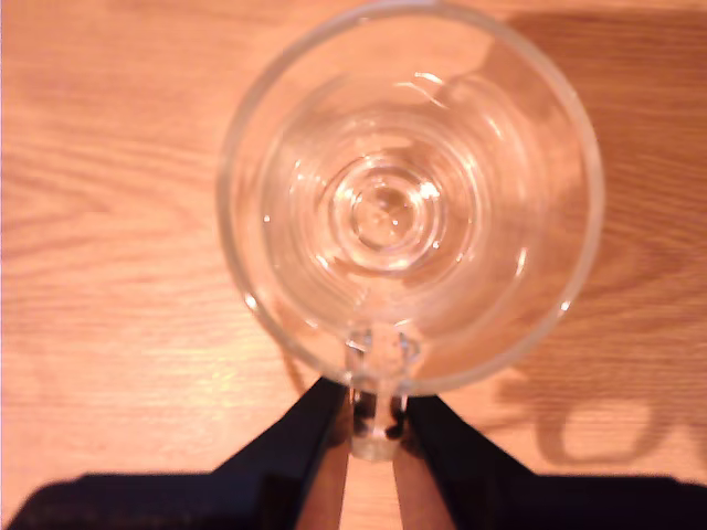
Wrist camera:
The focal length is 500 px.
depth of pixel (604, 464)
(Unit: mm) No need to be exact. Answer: The depth is 195mm.
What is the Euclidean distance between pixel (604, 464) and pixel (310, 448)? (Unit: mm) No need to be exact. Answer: I'd say 157mm.
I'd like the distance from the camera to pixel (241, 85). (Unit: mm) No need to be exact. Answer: Around 198mm.
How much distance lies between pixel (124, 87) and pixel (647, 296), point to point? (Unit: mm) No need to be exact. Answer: About 219mm.
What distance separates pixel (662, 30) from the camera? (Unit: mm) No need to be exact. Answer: Around 188mm.
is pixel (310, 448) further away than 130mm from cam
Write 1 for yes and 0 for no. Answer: 0
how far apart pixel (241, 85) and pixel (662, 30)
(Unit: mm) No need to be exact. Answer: Roughly 161mm.
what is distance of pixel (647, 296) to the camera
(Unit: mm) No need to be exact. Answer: Around 192mm.
